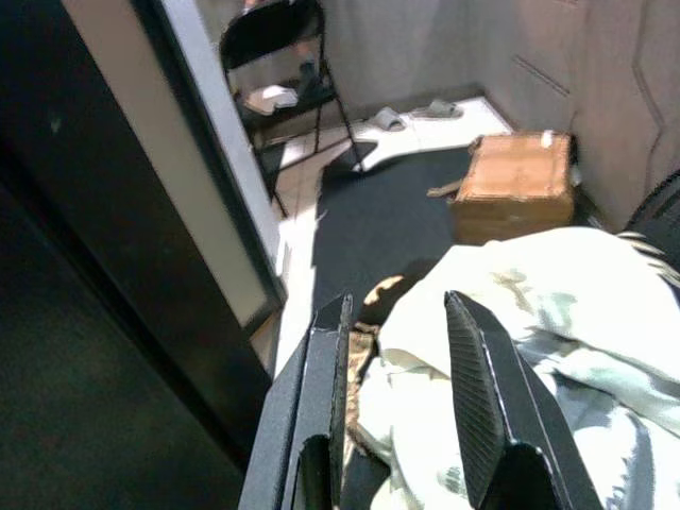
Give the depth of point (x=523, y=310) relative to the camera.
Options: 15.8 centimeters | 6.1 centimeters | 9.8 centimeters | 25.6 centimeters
25.6 centimeters
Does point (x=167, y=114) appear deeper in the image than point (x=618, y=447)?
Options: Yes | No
Yes
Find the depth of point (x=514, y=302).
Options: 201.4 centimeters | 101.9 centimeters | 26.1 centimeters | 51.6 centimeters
26.1 centimeters
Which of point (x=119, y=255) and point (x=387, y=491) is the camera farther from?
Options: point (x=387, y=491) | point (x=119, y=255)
point (x=387, y=491)
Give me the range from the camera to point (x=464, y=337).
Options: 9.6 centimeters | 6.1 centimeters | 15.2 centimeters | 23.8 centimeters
9.6 centimeters
